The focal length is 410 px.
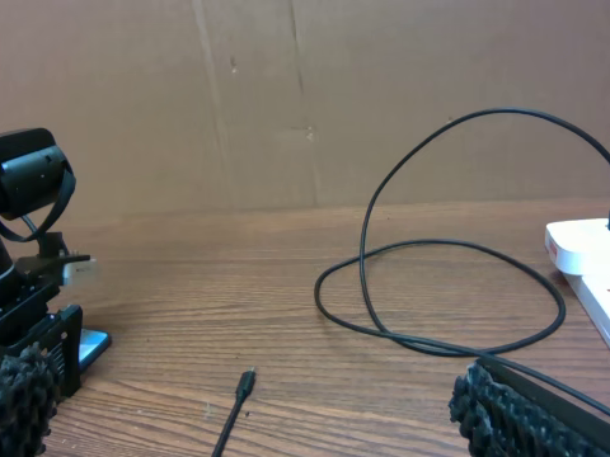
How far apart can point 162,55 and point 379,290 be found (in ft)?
1.567

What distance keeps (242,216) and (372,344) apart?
365mm

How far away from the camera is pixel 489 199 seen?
58.8cm

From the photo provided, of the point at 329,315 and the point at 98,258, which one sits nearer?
the point at 329,315

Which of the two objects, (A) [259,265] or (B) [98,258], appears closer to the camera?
(A) [259,265]

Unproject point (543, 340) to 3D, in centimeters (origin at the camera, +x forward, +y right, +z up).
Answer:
(34.7, 18.9, -9.0)

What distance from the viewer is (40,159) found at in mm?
321

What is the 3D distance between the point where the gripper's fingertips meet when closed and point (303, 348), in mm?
288

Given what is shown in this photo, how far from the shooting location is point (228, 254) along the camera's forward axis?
55.7cm

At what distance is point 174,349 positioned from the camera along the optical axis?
1.287 feet

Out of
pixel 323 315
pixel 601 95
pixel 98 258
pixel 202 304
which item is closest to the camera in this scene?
pixel 323 315

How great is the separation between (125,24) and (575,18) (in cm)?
59.3

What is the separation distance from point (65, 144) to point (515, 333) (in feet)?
2.503

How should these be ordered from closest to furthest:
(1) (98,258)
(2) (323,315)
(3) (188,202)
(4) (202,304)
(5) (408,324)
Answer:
(5) (408,324) < (2) (323,315) < (4) (202,304) < (1) (98,258) < (3) (188,202)

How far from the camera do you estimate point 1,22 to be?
654mm

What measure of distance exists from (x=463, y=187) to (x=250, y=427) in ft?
1.428

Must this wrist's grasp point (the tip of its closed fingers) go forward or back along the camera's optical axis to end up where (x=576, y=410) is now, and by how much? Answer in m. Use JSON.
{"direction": "back", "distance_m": 0.020}

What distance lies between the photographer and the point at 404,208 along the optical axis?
603 millimetres

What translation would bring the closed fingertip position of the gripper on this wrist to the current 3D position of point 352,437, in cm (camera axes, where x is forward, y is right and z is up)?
(19.3, 4.1, -10.9)

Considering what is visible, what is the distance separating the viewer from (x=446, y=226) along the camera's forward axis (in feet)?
1.770

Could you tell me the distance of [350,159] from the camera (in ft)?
2.016

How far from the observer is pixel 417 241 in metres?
0.513

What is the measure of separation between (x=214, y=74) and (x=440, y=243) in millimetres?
400

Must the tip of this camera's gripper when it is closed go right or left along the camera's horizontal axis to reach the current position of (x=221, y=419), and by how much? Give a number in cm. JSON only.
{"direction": "left", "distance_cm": 5.5}

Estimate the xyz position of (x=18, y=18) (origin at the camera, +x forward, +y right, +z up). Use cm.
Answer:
(64.4, -48.1, 35.4)

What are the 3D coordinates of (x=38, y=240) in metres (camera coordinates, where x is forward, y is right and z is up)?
(0.374, -0.256, -0.012)

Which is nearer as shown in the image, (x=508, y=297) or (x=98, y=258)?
(x=508, y=297)
